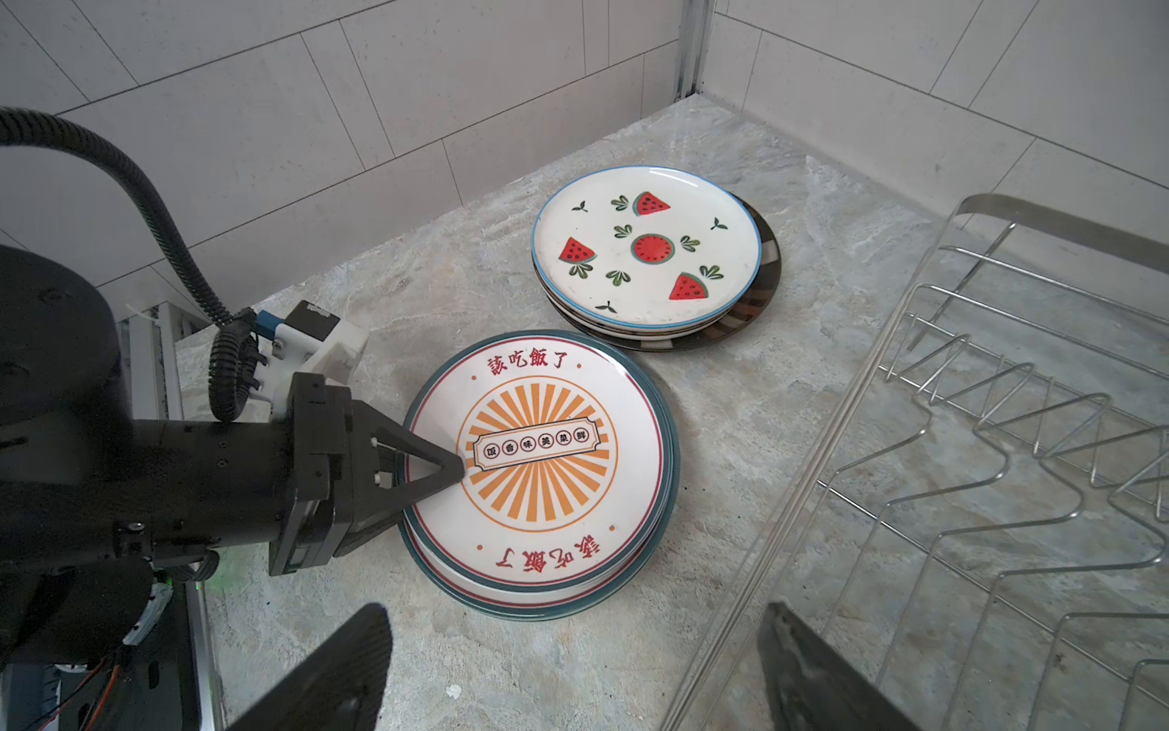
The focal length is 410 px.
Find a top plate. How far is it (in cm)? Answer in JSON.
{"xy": [647, 247], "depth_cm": 38.6}
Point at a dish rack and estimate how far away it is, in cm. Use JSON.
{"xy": [964, 544], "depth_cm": 26.6}
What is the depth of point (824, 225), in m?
0.425
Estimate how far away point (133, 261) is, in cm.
41.4
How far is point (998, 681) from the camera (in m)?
0.230
